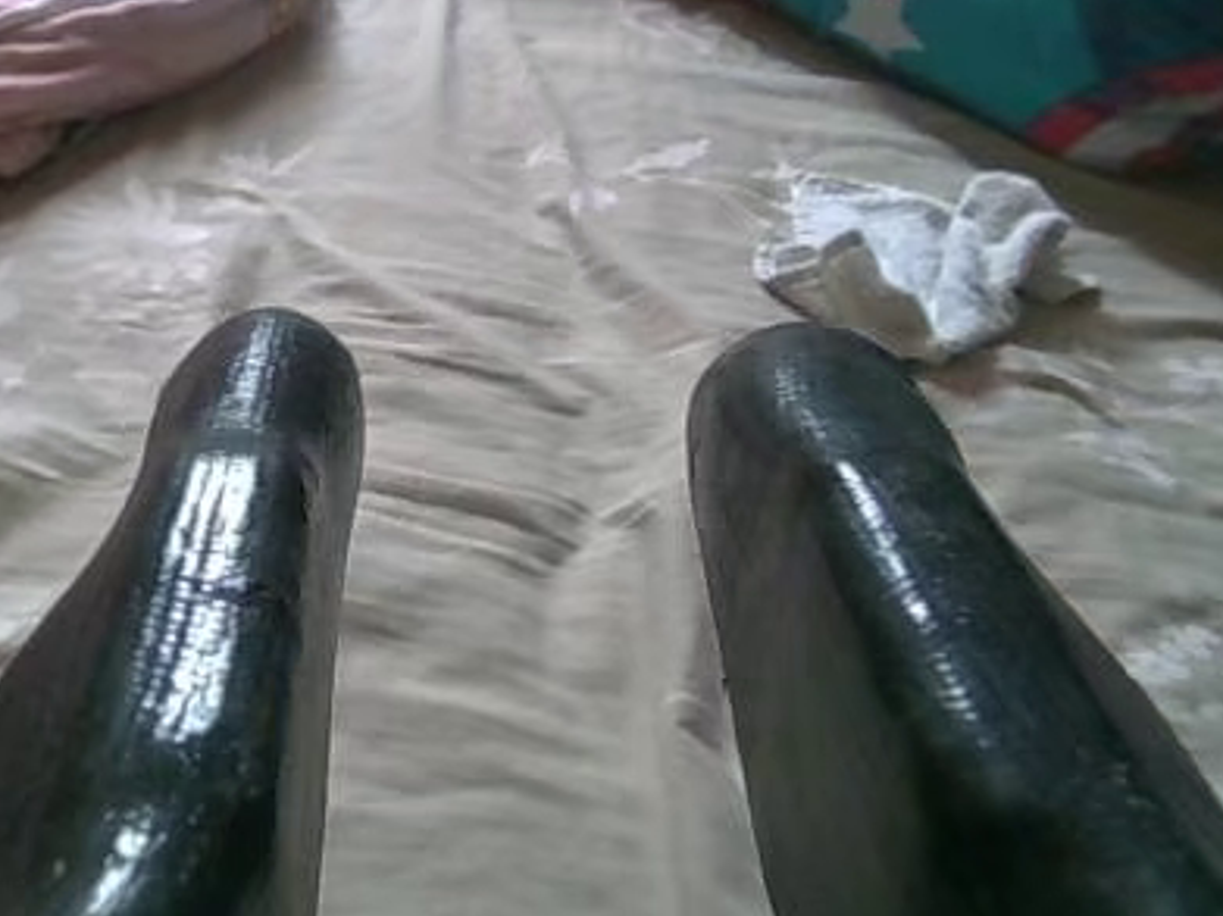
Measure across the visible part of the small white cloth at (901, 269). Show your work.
Actual size ~ 16.7 cm
Endpoints: (755, 272), (1064, 267)
Size in pixels = sqrt((1064 - 755)**2 + (272 - 267)**2) = 309 px
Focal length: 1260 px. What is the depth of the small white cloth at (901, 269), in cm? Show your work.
Distance = focal length * actual size / size in pixels = 1260 * 16.7 / 309 = 68.1 cm
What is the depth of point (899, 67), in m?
0.82
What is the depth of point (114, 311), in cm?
56.8
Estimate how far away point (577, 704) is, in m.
0.42
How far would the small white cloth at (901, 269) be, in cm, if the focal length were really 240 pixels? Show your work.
Distance = focal length * actual size / size in pixels = 240 * 16.7 / 309 = 13.0 cm
